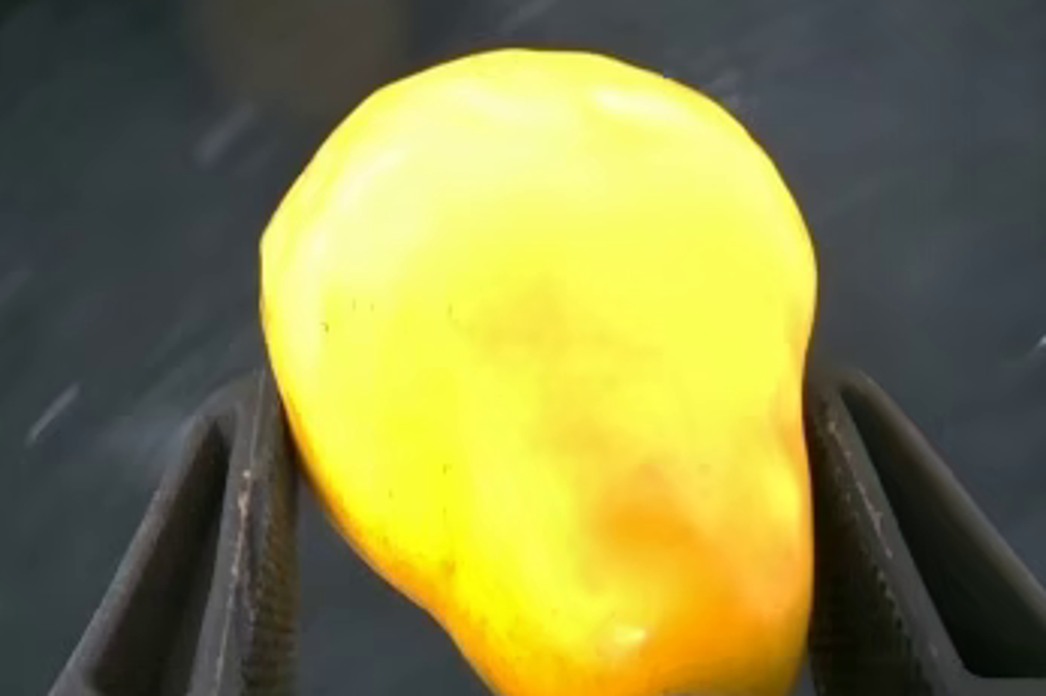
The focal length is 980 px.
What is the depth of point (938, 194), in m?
0.282
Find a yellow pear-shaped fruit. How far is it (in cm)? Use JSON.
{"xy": [541, 281], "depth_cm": 8.8}
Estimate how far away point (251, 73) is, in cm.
21.6
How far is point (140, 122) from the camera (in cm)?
21.0
